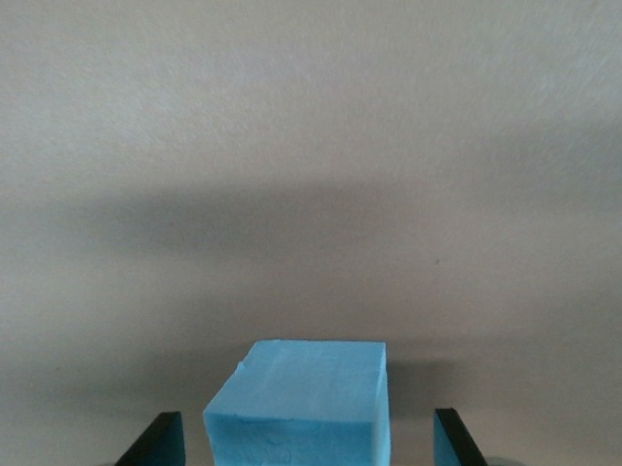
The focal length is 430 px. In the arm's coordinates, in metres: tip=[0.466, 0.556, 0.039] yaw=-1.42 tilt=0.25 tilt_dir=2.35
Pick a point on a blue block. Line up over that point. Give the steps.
Blue block: at (297, 434)
Where the gripper would land: (309, 420)
Gap right in the picture ≈ 0.004 m
Gap up in the picture ≈ 0.015 m (measured parallel to the ground, though from here the point appears below the landing spot)
Picture right, in the arm's axes = (cos(yaw), sin(yaw)) = (cos(-1.42), sin(-1.42)) = (0.150, -0.989)
Picture up, in the arm's axes = (-sin(yaw), cos(yaw)) = (0.989, 0.150)
Move = gap right · picture right + gap up · picture up = 0.004 · (0.150, -0.989) + 0.015 · (0.989, 0.150) = (0.015, -0.002) m
New position = tip + move = (0.466, 0.556) + (0.015, -0.002) = (0.481, 0.554) m
Distance to move = √(0.015² + (-0.002)²) = 0.015 m
Already lined up (within 0.02 m)? 0.015 < 0.02, so yes
